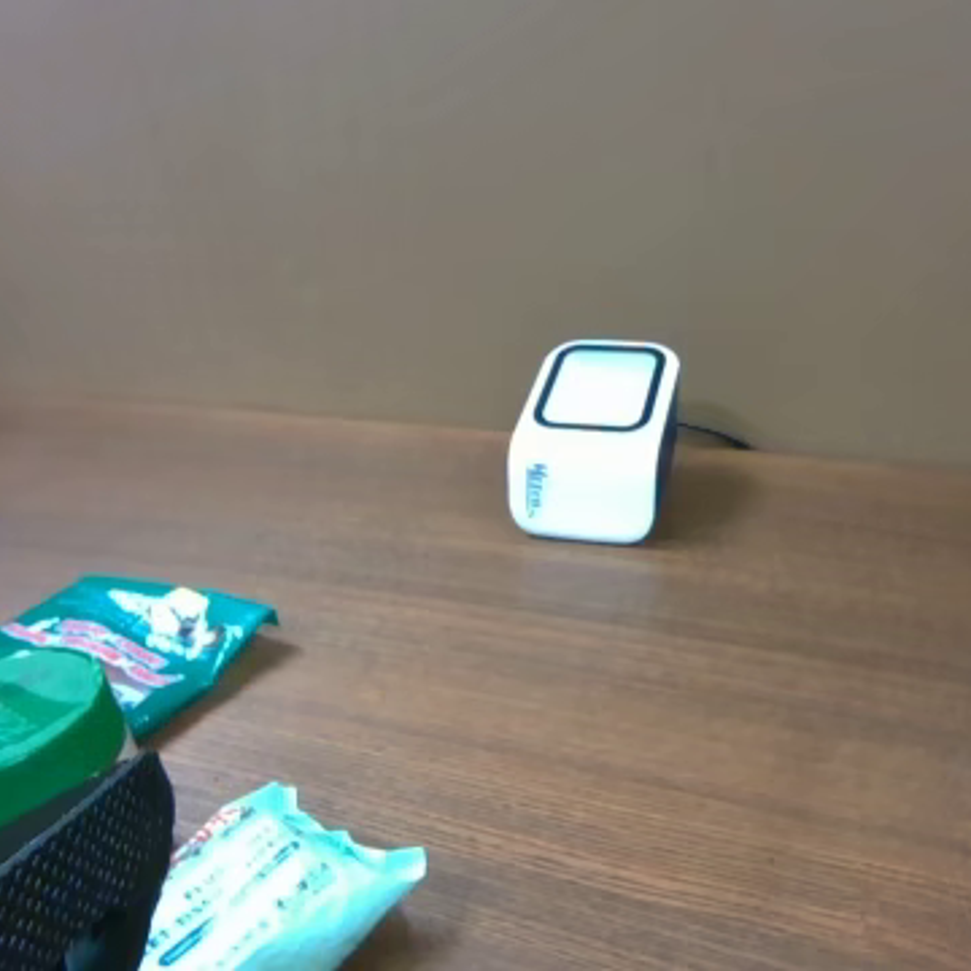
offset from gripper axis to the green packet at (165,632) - 0.211 metres to the left, 0.172 metres down.
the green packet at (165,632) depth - 0.425 metres.
